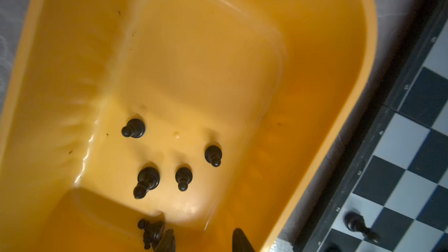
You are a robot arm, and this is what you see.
To keep a napkin apart from the black pawn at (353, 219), which side of the photo, right or left, should it be placed on? -> left
Seen from the wrist camera, if a straight sideways move brings the gripper against the black pawn, which side of the black pawn, left or right, stays untouched? -> right
